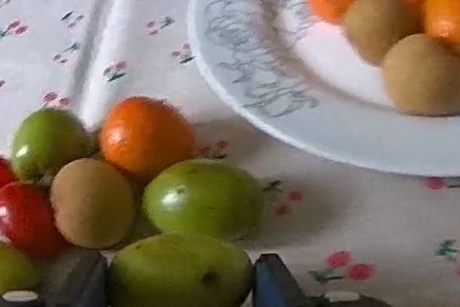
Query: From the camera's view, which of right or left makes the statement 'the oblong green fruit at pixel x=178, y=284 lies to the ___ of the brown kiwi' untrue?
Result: left
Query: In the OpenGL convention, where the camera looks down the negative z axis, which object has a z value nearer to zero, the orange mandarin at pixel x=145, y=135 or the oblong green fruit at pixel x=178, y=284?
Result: the oblong green fruit
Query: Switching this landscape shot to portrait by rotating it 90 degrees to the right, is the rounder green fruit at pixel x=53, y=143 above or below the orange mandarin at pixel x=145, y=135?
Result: above
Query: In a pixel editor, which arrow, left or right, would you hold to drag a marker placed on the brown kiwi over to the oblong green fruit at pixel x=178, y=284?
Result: right
